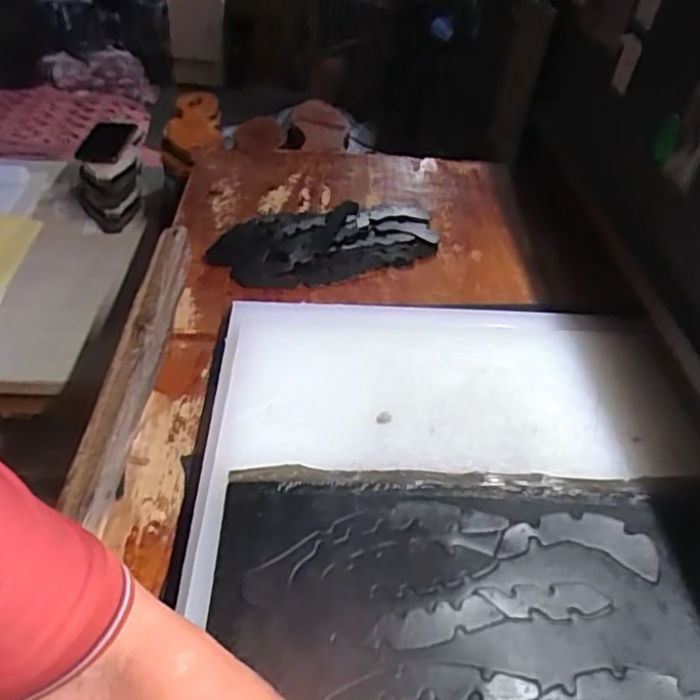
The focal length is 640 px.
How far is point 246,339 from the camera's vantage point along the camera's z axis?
2.240 ft

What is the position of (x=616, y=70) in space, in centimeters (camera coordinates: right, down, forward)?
(34.1, -35.8, 82.3)

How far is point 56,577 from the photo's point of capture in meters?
0.273

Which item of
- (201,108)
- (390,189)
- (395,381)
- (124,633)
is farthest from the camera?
(201,108)

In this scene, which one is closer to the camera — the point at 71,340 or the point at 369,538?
the point at 369,538

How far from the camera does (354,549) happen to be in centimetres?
47.2

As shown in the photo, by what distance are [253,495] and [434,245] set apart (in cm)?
48.4

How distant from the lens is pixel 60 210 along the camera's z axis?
1.256 meters

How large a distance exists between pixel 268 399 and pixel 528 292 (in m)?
0.387

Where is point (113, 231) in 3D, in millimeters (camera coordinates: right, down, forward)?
(-465, -234, 1247)

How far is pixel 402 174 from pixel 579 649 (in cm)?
74.9

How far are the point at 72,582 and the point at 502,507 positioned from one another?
0.327m

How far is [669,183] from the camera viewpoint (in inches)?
25.43

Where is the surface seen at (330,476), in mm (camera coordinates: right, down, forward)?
(-16, 101, 518)

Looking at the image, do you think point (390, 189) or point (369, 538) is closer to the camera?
point (369, 538)

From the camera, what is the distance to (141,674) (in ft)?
0.943

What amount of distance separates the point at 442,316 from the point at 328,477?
0.275 m

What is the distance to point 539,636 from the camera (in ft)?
1.417

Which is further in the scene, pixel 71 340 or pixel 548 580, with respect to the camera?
pixel 71 340

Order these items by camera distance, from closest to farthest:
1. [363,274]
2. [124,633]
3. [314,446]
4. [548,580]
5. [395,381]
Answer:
[124,633] < [548,580] < [314,446] < [395,381] < [363,274]

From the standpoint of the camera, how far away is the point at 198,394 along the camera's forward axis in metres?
0.645

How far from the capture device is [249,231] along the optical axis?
83.9 cm

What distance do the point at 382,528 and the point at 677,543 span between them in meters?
0.224
